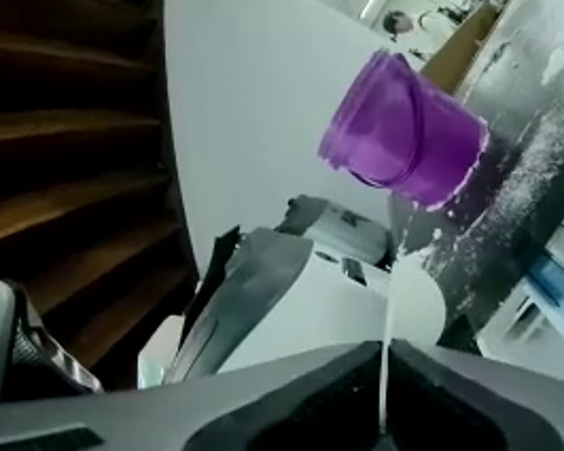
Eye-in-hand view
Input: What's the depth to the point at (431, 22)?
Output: 224 cm
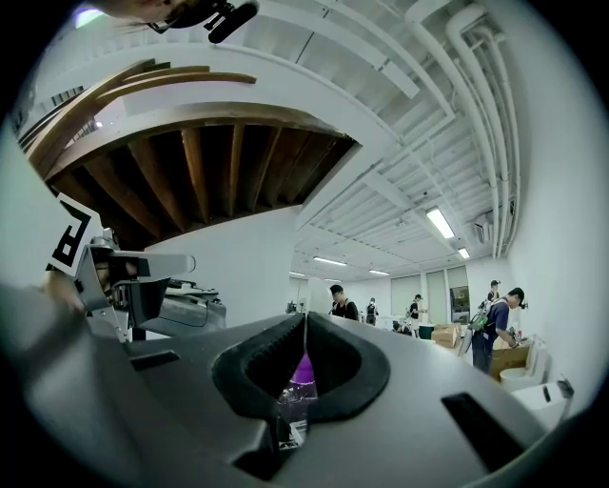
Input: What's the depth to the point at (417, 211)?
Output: 185 cm
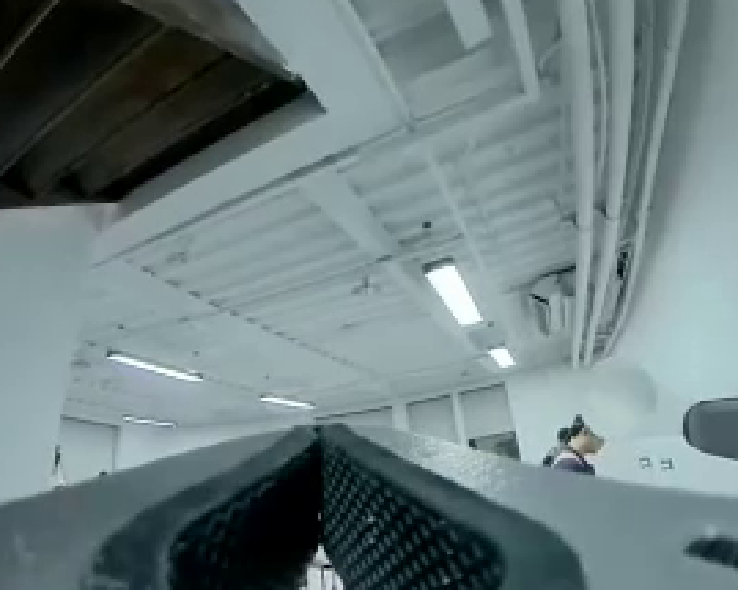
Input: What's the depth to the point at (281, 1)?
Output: 98 cm
